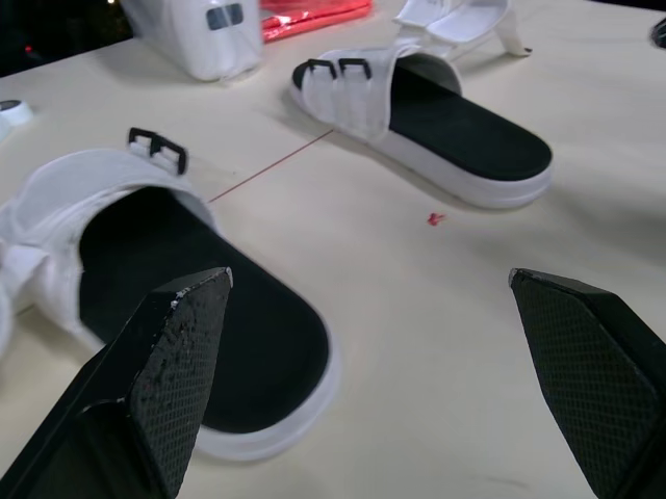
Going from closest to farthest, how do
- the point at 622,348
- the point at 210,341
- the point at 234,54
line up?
the point at 622,348 < the point at 210,341 < the point at 234,54

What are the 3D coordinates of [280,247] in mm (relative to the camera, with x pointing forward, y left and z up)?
(242, 32, 2)

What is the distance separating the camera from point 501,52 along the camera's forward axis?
0.456 meters

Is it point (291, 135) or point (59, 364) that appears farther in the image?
point (291, 135)

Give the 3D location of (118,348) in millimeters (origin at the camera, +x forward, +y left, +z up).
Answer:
(62, 33, -15)

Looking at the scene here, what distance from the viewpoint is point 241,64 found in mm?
407

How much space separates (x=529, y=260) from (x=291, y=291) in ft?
0.455

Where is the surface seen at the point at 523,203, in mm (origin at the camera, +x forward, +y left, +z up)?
(269, -124, 31)

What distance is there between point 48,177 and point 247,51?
25.9cm

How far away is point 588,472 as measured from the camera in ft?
0.233

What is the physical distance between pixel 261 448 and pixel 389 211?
164 mm

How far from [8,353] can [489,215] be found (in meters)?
0.271

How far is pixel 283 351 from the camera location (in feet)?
0.590

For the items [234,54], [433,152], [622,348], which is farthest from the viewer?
[234,54]

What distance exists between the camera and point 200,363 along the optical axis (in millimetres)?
79

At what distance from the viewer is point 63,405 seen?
0.179ft

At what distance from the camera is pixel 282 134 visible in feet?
1.117

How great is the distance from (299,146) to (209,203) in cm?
9.1

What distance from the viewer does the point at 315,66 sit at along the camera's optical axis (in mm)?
335

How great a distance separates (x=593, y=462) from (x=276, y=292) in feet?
0.499

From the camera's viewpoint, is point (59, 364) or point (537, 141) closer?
point (59, 364)

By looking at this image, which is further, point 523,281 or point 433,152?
point 433,152

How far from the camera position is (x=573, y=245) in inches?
9.56
